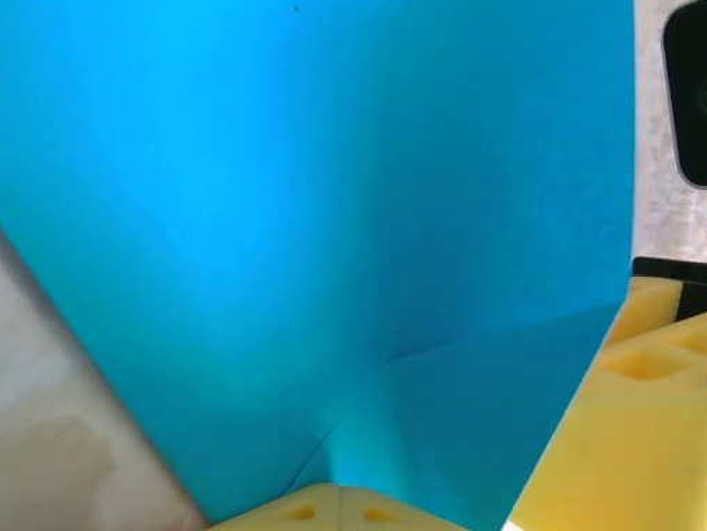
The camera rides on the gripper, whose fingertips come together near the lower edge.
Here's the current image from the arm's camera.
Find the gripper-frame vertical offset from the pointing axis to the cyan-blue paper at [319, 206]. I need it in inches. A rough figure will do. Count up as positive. 2
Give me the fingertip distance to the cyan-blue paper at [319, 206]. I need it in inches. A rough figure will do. 2
